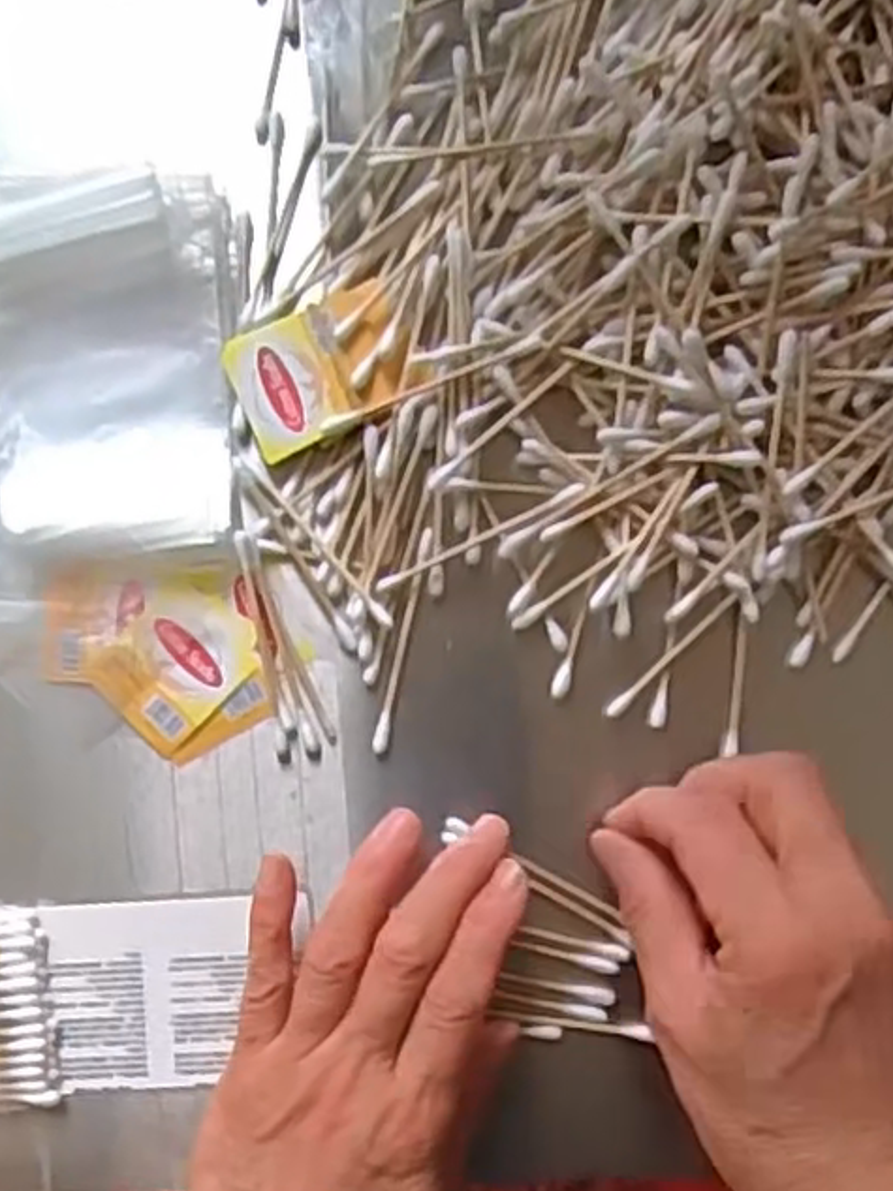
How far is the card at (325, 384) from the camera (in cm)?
38.0
